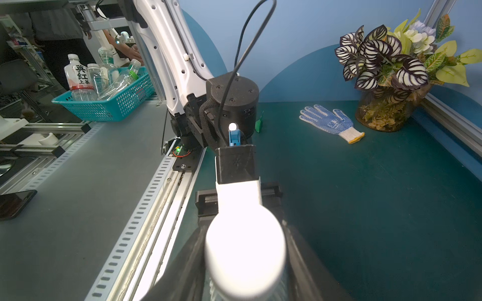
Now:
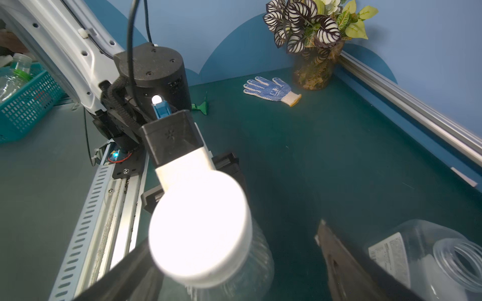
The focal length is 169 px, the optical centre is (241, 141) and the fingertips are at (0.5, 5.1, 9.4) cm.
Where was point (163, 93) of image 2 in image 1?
[237, 117]
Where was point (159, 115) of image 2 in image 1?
[231, 140]
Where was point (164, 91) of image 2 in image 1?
[238, 115]
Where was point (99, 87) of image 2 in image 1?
[186, 98]
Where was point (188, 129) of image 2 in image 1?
[251, 162]
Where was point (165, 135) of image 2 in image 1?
[232, 160]
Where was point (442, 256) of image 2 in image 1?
out of view
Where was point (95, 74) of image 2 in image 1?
[187, 88]
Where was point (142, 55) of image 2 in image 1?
[227, 82]
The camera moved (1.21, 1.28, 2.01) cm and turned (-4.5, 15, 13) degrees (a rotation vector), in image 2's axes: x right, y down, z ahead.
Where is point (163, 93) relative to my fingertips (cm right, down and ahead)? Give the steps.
Match in image 1: (237, 117)
Lens distortion: small
Without the rotation = (237, 117) rotated by (4.5, -15, -13) degrees = (184, 109)
Shift in x = 184 − 163 = 21 px
Pixels from centre = 184 − 241 = -57 px
Depth = (focal length × move right − pixels from centre × move ahead) / shift = (169 × 1.21 − (-57) × 2.01) / 21 = (204.49 − (-114.57)) / 21 = 319.06 / 21 = 15.2 cm
Right of the camera ≈ -7.0 cm
Down from the camera ≈ -3.9 cm
From the fingertips = (right, down, depth) − fingertips = (-7.0, -3.9, 15.2) − (0.5, 5.1, 9.4) = (-7.5, -9.0, 5.8) cm
Is that point where the fingertips would close? no
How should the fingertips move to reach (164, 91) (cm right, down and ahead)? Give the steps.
Match in image 1: (238, 115)
Lens distortion: small, but non-square pixels can throw off triangulation
Estimated depth ≈ 15.5 cm
Right of the camera ≈ -7.1 cm
Down from the camera ≈ -4.2 cm
From the fingertips = (right, down, depth) − fingertips = (-7.1, -4.2, 15.5) − (0.5, 5.1, 9.4) = (-7.6, -9.3, 6.1) cm
Is that point where the fingertips would close? no
